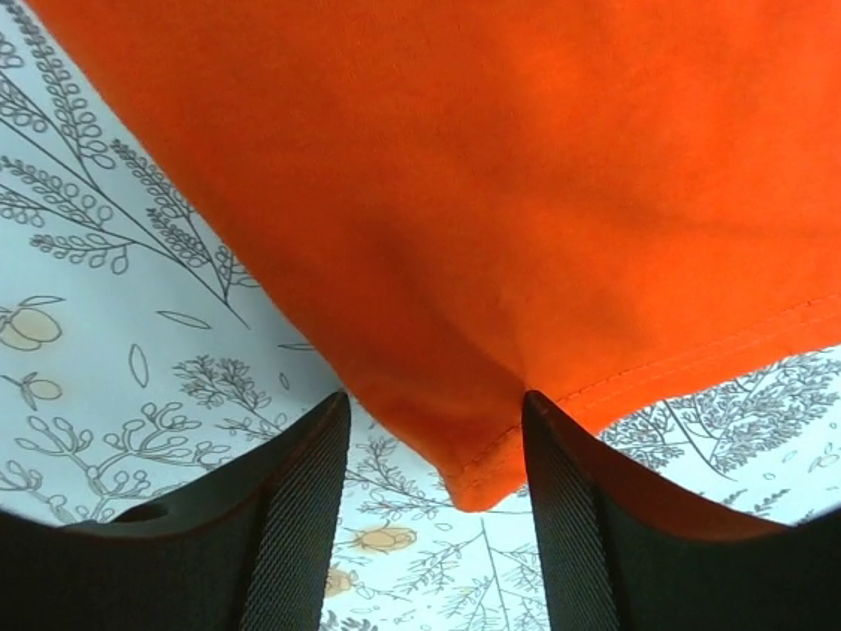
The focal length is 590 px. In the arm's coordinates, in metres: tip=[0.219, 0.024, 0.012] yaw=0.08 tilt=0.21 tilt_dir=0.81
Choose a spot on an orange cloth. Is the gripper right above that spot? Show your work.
Orange cloth: at (610, 187)
Going straight down, the gripper lands at: (434, 403)
Gap right in the image ≈ 0.036 m
Gap up in the image ≈ 0.058 m
Image right, in the arm's axes = (cos(yaw), sin(yaw)) = (cos(0.08), sin(0.08)) = (0.997, 0.080)
Image up, in the arm's axes = (-sin(yaw), cos(yaw)) = (-0.080, 0.997)
Move = gap right × image right + gap up × image up = 0.036 × (0.997, 0.080) + 0.058 × (-0.080, 0.997) = (0.031, 0.061) m
Target = tip + move = (0.219, 0.024) + (0.031, 0.061) = (0.250, 0.085) m
Length of the move = √(0.031² + 0.061²) = 0.068 m
Lined up (within 0.02 m)? 0.068 ≥ 0.02, so no
